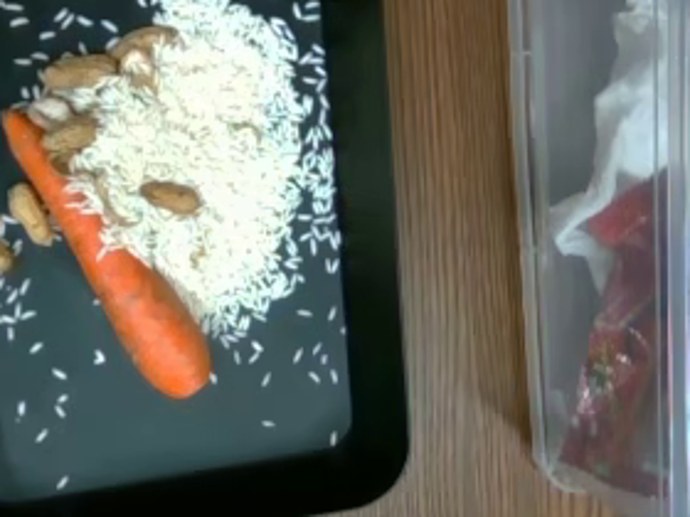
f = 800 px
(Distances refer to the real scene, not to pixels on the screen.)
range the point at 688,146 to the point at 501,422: 16.1 centimetres
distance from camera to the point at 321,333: 34.8 centimetres
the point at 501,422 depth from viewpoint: 38.7 centimetres
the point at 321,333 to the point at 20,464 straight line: 13.9 centimetres
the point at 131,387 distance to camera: 32.2 centimetres
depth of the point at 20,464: 31.1 centimetres
